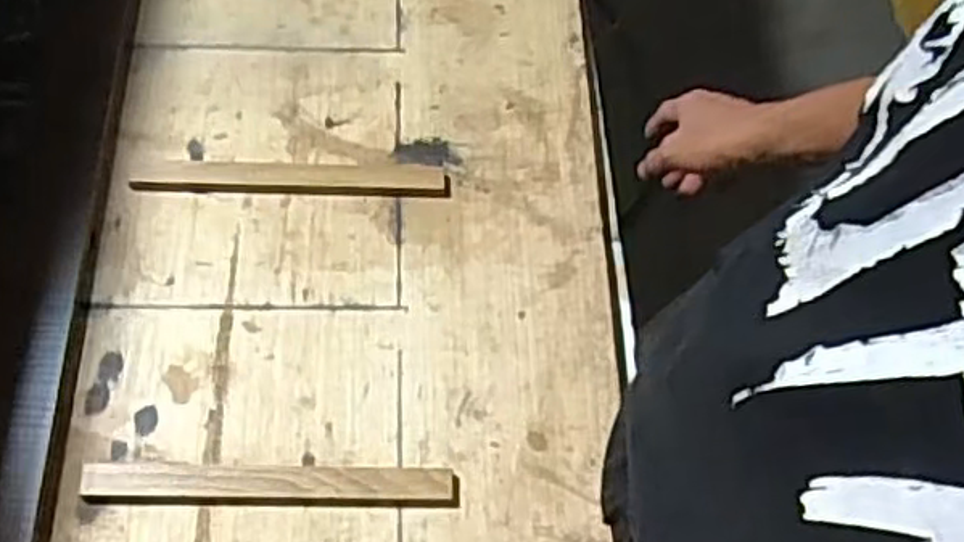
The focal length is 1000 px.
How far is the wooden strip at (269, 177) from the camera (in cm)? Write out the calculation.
Edges: (129, 179), (451, 181)
Real span ≈ 24.0 cm
Span in pixels = √((451 - 129)² + (181 - 179)²) = 322 px
Distance from the camera = focal length · real span / span in pixels = 1000 · 24.0 / 322 = 74.5 cm
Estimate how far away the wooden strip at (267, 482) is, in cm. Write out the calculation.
Edges: (78, 482), (459, 489)
Real span ≈ 24.1 cm
Span in pixels = √((459 - 78)² + (489 - 482)²) = 381 px
Distance from the camera = focal length · real span / span in pixels = 1000 · 24.1 / 381 = 63.3 cm
